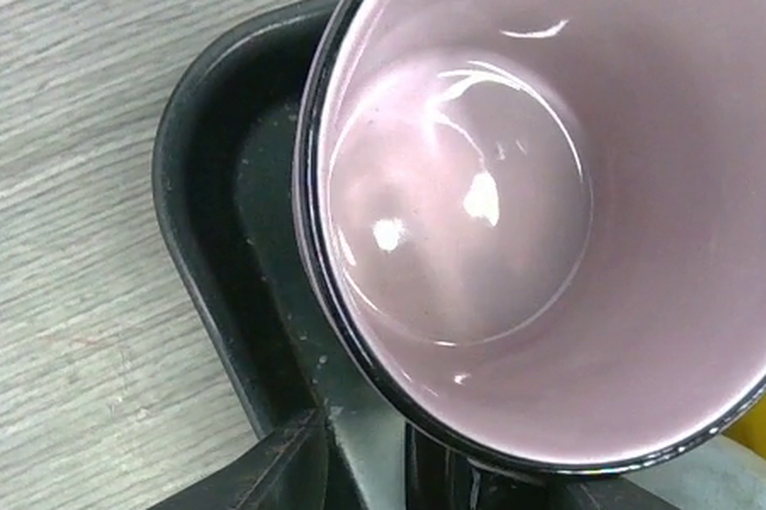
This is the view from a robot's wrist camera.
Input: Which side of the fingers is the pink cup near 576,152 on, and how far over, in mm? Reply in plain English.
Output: The horizontal offset in the image from the tool tip to the pink cup near 576,152 is 36 millimeters to the right.
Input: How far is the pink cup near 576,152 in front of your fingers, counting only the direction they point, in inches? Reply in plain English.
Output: For the fingertips to be even with the pink cup near 576,152, the arm must advance 2.1 inches.
